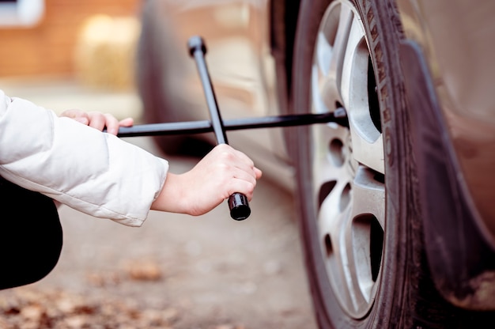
Input: Would you say the black lug wrench at column 228, row 125 is wider than 0.5 m?
Output: nope
Input: distance from camera to the black lug wrench at column 228, row 125, in metres? Leave out the unit.
Output: 1.42
